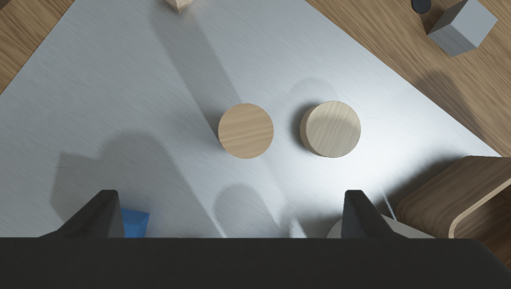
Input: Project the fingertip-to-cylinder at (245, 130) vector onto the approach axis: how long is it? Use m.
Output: 0.098
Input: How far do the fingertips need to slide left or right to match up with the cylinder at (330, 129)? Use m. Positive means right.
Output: 0.068
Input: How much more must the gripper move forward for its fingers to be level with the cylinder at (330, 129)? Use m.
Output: 0.169
